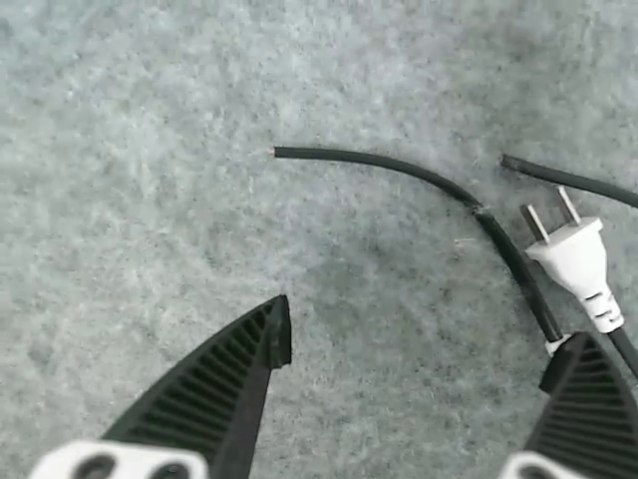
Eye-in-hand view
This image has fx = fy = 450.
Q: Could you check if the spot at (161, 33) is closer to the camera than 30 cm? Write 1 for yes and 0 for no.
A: 1
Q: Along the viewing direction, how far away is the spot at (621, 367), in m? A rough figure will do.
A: From the viewpoint of this photo, the spot at (621, 367) is 0.17 m away.
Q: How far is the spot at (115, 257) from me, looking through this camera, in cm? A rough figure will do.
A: In this image, the depth of the spot at (115, 257) is roughly 15 cm.
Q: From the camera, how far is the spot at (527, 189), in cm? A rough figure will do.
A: From where the picture was taken, the spot at (527, 189) is about 16 cm away.
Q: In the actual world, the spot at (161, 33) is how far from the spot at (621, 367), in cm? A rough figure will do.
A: The segment joining the spot at (161, 33) and the spot at (621, 367) has a length of 20 cm.
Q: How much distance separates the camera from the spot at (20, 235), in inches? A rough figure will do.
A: Relative to the camera, the spot at (20, 235) sits at a depth of 6 in.
